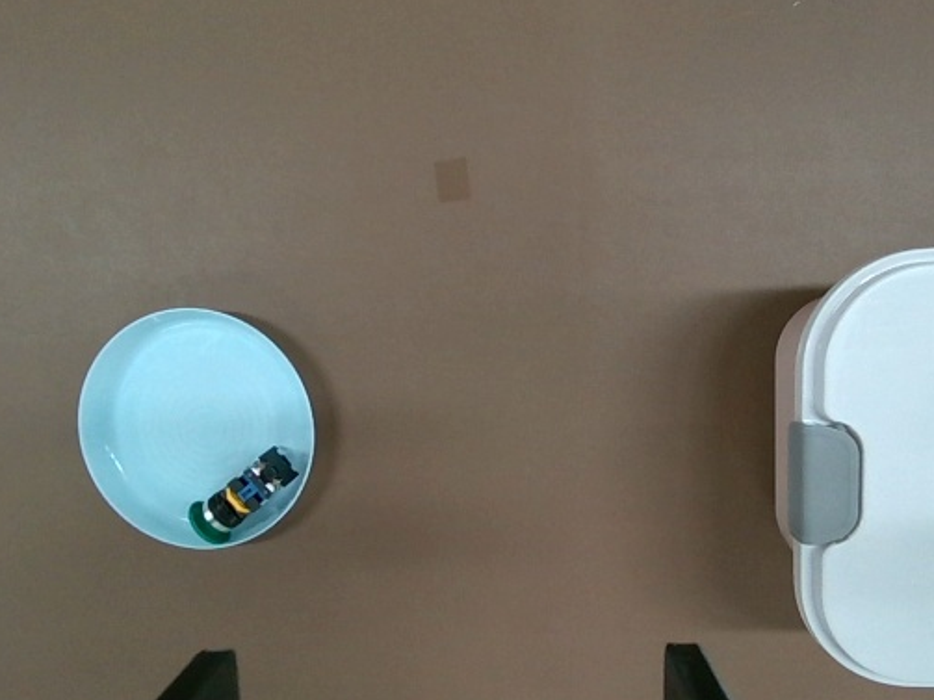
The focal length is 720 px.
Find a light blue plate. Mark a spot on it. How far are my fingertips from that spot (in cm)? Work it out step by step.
Where the fingertips would meet: at (456, 658), depth ≈ 16.4 cm
Light blue plate: at (188, 396), depth ≈ 55.5 cm
Ahead = object depth − fingertip depth = 55.5 − 16.4 = 39.1 cm
Right of the fingertips ≈ -23.2 cm
Down from the fingertips ≈ -5.5 cm
Straight-line distance = √(ahead² + right² + down²) = √(39.1² + (-23.2)² + (-5.5)²) = 45.8 cm
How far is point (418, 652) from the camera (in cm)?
56.8
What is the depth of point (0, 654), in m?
0.600
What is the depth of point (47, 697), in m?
0.601
